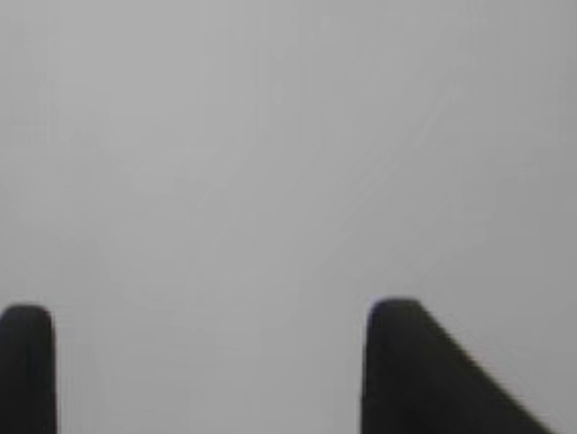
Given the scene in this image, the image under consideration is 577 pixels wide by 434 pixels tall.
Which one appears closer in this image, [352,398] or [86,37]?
[352,398]

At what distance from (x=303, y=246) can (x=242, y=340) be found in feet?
0.177

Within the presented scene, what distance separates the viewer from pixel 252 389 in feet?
1.316

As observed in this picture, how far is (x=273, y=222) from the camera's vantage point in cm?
44.8

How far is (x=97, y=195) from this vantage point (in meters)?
0.439

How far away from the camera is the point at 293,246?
1.451ft

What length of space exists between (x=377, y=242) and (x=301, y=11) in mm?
146

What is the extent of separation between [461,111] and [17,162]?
21.7 centimetres

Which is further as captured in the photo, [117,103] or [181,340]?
[117,103]

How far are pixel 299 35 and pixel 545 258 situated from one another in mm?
162

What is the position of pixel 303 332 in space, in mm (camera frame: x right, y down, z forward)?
(6, 46, 420)

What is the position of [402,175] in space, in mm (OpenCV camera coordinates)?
(52, -20, 476)

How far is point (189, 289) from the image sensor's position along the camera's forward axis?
421mm

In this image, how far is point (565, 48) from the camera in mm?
545

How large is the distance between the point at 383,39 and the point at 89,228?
0.632ft

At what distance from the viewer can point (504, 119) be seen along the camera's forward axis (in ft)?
1.664

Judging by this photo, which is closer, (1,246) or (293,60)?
(1,246)

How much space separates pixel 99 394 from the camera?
1.276 feet

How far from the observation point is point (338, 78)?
1.658 feet

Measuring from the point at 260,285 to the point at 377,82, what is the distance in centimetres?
13.7

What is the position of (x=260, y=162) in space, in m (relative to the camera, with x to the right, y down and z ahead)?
(-0.013, -0.025, 0.465)
